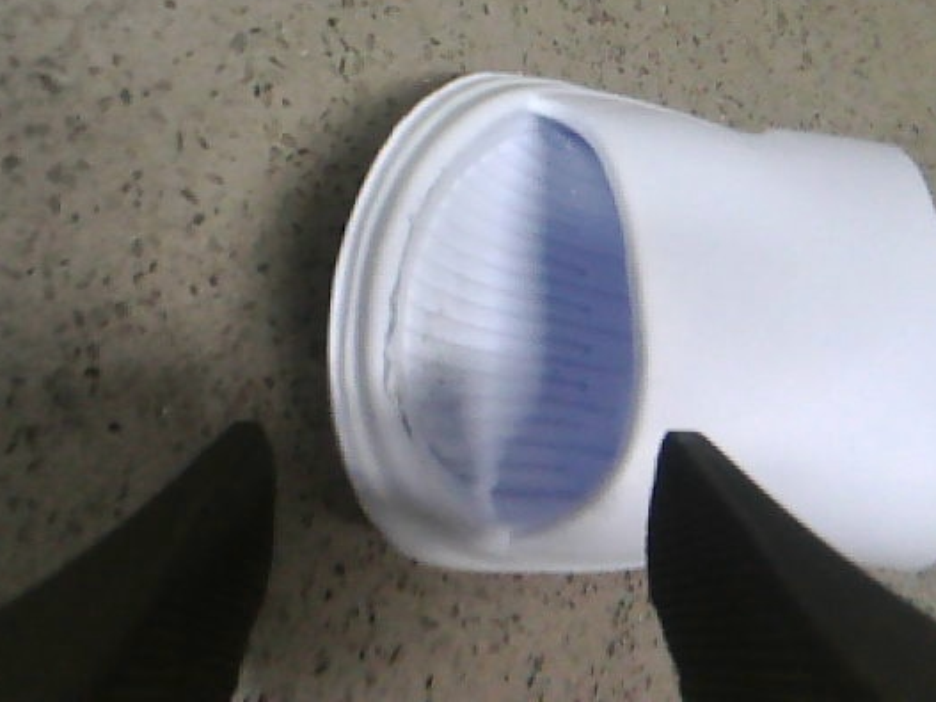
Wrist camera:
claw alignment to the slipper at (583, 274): Right: 2.2 cm; up: 0.8 cm.
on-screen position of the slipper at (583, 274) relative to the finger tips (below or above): Above.
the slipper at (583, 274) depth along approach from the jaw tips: 5.5 cm.
